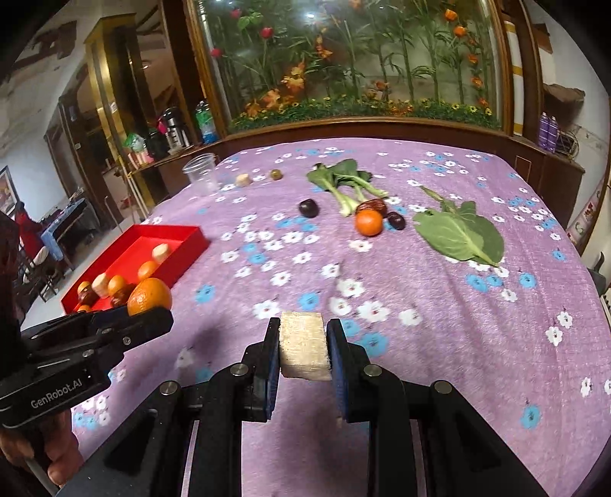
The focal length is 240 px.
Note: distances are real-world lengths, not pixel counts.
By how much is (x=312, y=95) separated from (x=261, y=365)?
4.806 ft

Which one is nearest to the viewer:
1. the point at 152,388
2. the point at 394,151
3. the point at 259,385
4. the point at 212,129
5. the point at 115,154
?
the point at 259,385

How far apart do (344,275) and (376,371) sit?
0.164 meters

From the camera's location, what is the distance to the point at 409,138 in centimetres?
103.9

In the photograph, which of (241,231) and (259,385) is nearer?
(259,385)

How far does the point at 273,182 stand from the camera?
0.466 metres

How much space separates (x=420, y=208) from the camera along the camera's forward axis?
1.002 feet

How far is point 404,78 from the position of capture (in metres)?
0.893

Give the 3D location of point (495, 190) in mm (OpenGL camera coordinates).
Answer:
(369, 140, -317)

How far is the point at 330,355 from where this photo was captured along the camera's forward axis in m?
0.098

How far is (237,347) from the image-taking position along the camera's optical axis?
0.637ft

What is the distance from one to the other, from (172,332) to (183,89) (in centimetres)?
174.9

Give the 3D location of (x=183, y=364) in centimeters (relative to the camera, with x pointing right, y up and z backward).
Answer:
(-11.1, -9.4, -18.5)

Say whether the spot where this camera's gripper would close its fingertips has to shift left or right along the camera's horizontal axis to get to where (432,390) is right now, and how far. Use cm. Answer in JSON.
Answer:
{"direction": "right", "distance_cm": 4.4}

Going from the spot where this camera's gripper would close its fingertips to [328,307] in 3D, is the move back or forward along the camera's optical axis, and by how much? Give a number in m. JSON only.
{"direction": "forward", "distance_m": 0.079}

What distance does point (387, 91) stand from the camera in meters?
0.976

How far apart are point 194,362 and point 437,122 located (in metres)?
1.375

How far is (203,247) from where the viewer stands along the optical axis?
32.0 centimetres

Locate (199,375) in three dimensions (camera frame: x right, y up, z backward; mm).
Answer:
(-90, -98, -175)

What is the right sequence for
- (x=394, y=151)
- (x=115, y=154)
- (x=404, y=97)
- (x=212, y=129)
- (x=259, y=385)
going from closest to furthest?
1. (x=259, y=385)
2. (x=394, y=151)
3. (x=404, y=97)
4. (x=212, y=129)
5. (x=115, y=154)

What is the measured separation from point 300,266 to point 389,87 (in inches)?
50.90

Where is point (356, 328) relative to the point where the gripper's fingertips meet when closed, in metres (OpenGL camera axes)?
(0.044, -0.018, -0.060)

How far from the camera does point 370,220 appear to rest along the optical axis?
26.2cm

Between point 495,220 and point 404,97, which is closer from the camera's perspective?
point 495,220

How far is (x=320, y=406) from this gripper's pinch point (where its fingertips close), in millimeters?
68

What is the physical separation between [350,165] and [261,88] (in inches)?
47.95
